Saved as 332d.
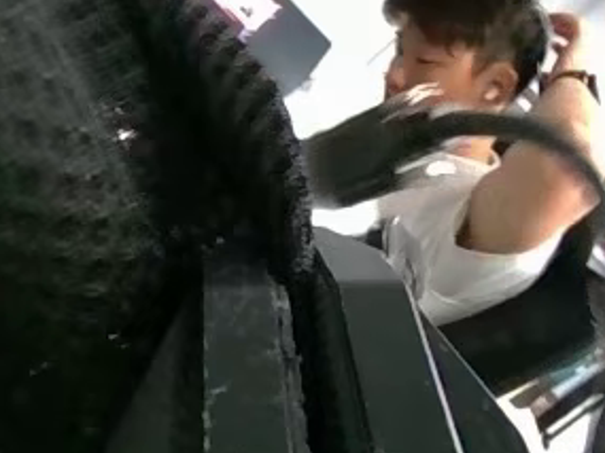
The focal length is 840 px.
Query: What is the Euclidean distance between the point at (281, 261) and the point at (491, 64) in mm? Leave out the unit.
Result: 981
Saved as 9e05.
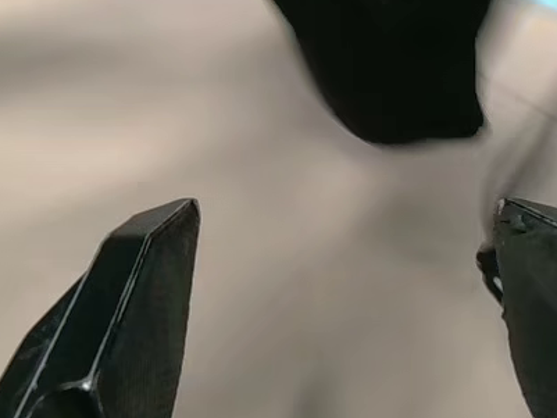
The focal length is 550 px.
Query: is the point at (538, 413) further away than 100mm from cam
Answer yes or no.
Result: no
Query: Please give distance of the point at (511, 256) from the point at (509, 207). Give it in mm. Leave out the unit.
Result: 9
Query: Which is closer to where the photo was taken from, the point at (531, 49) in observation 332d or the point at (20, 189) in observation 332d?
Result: point at (20, 189) in observation 332d
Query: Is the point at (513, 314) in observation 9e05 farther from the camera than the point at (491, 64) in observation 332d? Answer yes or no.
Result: no
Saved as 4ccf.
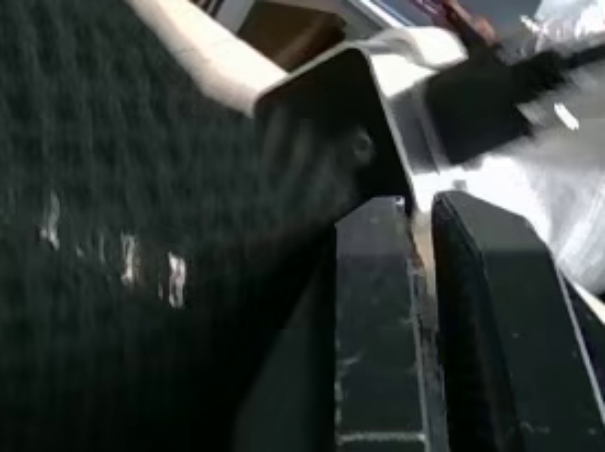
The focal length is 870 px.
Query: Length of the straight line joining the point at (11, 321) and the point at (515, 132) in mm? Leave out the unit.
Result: 100
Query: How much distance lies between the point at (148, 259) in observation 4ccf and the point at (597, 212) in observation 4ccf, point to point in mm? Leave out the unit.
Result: 919
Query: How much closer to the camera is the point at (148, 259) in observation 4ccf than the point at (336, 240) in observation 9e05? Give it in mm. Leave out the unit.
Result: 101
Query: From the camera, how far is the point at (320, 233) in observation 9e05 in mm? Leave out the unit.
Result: 183
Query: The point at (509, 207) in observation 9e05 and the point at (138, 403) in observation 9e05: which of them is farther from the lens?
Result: point at (509, 207) in observation 9e05
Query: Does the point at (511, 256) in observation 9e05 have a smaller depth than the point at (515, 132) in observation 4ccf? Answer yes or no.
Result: yes
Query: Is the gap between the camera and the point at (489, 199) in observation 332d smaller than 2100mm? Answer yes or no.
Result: yes
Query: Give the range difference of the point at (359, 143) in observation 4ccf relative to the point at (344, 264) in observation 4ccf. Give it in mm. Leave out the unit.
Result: 80
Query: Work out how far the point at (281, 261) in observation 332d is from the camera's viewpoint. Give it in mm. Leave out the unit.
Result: 83
